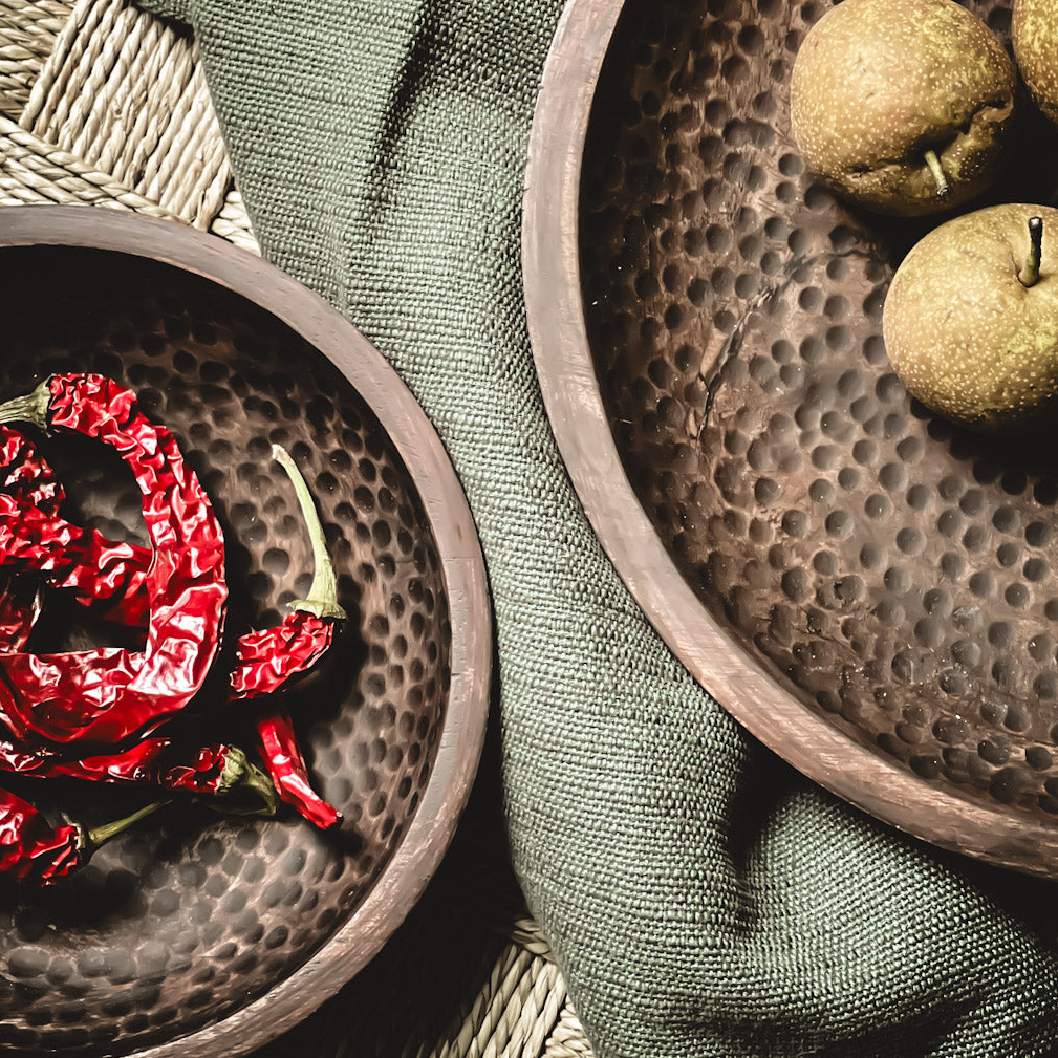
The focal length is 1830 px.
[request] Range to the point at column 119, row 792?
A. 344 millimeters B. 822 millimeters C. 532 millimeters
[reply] C. 532 millimeters
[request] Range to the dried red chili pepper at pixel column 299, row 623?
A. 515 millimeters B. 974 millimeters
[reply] A. 515 millimeters
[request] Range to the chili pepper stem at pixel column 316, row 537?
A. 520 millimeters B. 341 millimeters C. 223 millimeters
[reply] A. 520 millimeters
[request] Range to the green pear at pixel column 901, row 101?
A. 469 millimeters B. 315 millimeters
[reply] A. 469 millimeters
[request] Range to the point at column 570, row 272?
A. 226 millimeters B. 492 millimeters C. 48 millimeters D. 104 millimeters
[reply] B. 492 millimeters
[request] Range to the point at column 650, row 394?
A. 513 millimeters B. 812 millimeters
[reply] A. 513 millimeters
